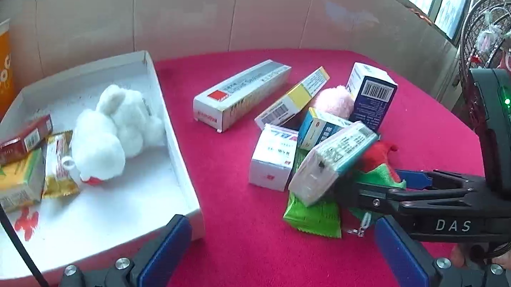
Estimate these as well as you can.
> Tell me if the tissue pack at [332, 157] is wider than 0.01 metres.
Yes.
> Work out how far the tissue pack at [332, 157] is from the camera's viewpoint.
14.3 centimetres.
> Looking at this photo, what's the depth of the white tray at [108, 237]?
11.6 centimetres.
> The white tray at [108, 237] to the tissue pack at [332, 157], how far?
17.5 centimetres.
